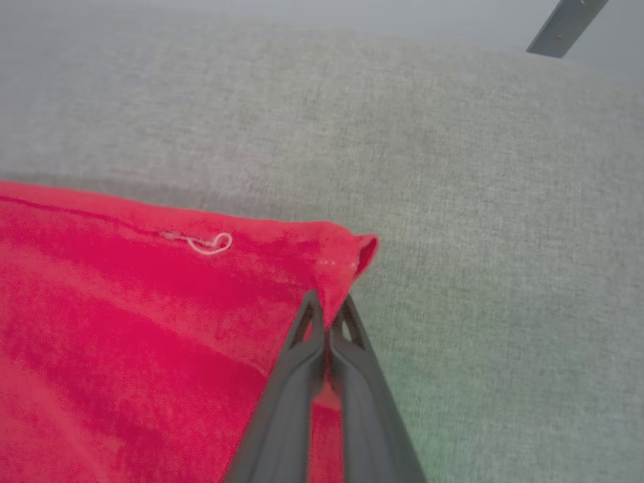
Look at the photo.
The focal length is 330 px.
**Of the grey bar seen at column 562, row 27 and the spot at column 470, row 203, which has the smaller depth?
A: the grey bar seen at column 562, row 27 B: the spot at column 470, row 203**
B

**How much distance separates the camera from the garment seen at column 64, row 302?
A: 5 inches B: 8 inches**
A

**In the actual world, the garment seen at column 64, row 302 is how far from the spot at column 495, row 215?
A: 4 inches B: 8 inches**
B

**Is the separation between the spot at column 495, row 215 and the camera under 10 inches?
A: No B: Yes**
B

